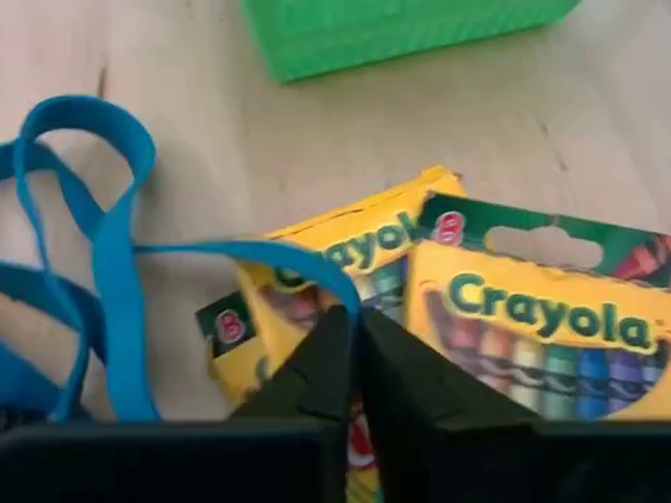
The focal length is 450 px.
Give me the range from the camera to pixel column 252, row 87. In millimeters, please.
That's 173 mm.
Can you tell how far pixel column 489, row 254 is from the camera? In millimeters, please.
116 mm from the camera.
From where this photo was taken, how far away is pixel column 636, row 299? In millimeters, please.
Depth: 113 mm.
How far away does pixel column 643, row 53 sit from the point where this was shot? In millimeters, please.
I'd estimate 188 mm.
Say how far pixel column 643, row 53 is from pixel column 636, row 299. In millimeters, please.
Estimated: 129 mm.
